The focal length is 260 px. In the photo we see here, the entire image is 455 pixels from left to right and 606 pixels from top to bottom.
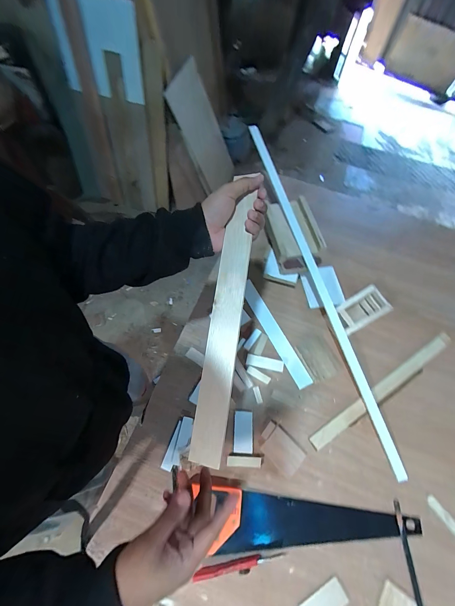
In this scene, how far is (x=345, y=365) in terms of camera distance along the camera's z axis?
0.683m

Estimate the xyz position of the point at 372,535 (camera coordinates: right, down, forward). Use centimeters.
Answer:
(30.3, 48.8, 54.8)

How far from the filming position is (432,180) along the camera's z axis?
2.063m

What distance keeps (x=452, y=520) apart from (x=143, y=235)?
855 mm

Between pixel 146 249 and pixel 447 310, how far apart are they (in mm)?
872

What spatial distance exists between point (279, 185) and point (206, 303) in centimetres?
43.0

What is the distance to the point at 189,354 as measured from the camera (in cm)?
69.1

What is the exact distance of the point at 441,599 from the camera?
511 mm

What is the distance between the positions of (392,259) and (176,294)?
115.2 centimetres

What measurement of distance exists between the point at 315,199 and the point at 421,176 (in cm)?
180.4

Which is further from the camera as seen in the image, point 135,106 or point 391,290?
point 135,106

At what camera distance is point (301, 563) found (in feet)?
1.719

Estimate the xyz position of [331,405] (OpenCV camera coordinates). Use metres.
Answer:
(0.259, 0.254, 0.649)

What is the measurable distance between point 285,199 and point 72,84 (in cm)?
176.9

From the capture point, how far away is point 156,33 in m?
1.366

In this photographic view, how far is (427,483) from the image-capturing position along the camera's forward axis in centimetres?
59.4

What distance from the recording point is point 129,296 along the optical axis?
1.606 meters

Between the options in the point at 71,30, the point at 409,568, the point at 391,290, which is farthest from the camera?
the point at 71,30

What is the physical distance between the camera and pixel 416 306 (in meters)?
0.782

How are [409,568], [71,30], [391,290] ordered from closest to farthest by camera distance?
1. [409,568]
2. [391,290]
3. [71,30]

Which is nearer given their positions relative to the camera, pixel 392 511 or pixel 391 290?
pixel 392 511

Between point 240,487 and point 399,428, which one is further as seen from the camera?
point 399,428

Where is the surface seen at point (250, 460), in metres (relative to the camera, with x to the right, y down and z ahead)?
(0.052, 0.356, 0.592)
